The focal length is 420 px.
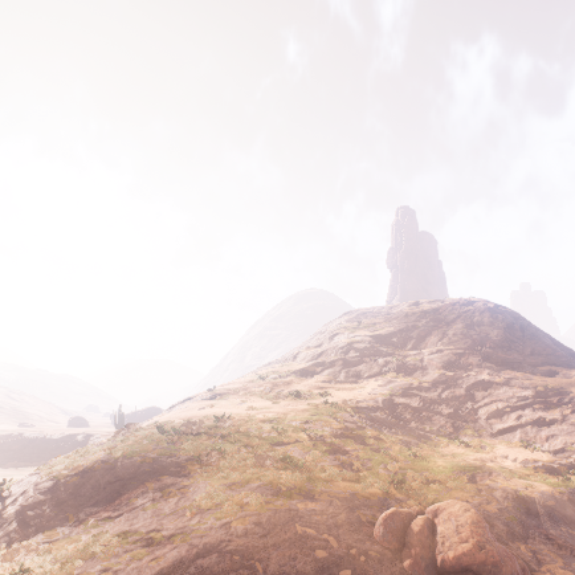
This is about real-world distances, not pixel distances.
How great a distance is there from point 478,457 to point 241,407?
1688 centimetres

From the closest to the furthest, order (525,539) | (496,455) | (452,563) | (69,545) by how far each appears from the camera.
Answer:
(452,563)
(69,545)
(525,539)
(496,455)

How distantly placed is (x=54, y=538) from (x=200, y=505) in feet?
18.2

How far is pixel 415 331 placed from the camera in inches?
1970

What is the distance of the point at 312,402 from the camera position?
108 feet

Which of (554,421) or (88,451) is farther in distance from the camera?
(554,421)

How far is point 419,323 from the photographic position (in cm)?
5257

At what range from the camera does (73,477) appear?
65.2ft

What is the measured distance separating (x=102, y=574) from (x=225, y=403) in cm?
1798

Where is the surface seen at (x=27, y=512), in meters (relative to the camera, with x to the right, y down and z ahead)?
(-10.87, 9.59, 18.11)

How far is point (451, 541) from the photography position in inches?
598

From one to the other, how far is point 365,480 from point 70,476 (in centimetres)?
1400

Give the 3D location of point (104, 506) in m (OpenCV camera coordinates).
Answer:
(-7.82, 9.56, 18.31)

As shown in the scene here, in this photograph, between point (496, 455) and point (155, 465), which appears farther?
point (496, 455)

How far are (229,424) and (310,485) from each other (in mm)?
8269

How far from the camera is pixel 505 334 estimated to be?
1836 inches

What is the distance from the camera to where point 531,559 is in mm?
16227

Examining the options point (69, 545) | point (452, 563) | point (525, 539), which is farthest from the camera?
point (525, 539)

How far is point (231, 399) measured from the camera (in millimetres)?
33487

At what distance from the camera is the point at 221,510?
17138 millimetres

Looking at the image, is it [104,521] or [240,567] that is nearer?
[240,567]

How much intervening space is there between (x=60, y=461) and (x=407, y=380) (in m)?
27.9

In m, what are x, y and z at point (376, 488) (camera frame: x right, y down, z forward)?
(4.41, 9.96, 20.05)
